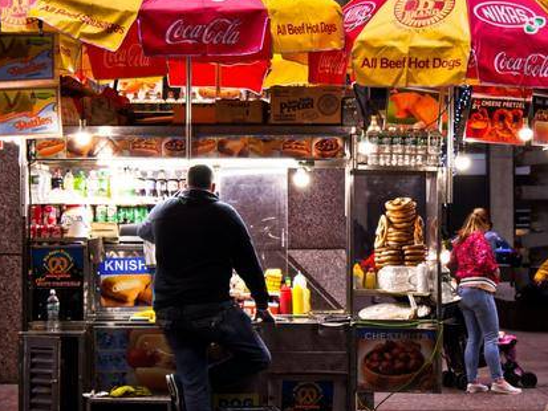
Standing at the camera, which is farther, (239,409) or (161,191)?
(161,191)

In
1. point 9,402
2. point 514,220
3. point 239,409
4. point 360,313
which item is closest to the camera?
point 239,409

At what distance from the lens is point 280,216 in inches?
371

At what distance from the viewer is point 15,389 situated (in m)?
12.5

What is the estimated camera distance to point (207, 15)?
7933mm

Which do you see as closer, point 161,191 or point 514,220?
point 161,191

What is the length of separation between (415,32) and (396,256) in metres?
1.63

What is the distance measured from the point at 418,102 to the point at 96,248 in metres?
2.62

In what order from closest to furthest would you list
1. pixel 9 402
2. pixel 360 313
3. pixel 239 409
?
pixel 239 409, pixel 360 313, pixel 9 402

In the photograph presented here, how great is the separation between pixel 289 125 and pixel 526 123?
231cm

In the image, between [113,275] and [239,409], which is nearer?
[239,409]

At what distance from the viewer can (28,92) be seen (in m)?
8.56

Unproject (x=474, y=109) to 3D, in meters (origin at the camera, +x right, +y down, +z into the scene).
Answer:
(1.57, -0.75, 9.92)

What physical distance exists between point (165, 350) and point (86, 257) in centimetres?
88

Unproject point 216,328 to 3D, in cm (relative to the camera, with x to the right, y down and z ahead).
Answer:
(-36, 78, 798)

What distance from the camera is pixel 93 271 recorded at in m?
8.91

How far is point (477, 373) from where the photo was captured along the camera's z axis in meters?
12.6

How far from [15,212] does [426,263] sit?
17.6 ft

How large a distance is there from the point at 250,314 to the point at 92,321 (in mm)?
1108

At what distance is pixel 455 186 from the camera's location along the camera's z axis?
38.8 m

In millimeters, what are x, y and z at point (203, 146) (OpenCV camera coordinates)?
(-501, -421, 8961)

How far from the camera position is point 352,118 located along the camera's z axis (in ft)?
29.2

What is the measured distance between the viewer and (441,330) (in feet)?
29.1
